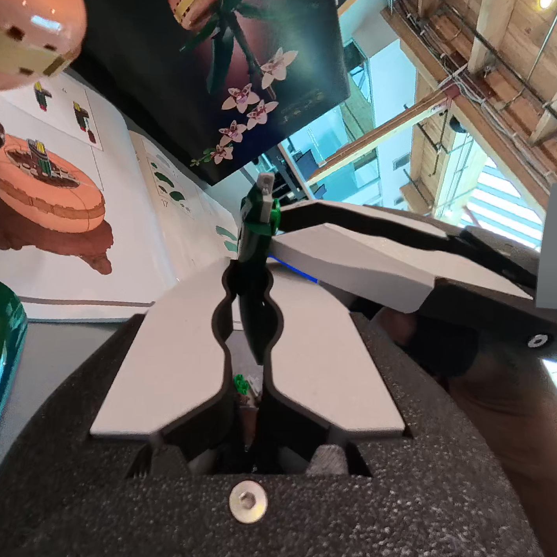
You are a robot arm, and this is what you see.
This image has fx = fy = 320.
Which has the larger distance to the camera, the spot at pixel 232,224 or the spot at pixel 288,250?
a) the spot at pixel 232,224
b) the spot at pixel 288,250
a

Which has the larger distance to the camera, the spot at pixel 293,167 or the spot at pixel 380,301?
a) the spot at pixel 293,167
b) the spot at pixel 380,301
a

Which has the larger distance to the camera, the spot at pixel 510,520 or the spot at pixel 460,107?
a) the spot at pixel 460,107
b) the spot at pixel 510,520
a

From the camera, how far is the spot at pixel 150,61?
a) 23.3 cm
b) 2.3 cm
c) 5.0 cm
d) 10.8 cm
a

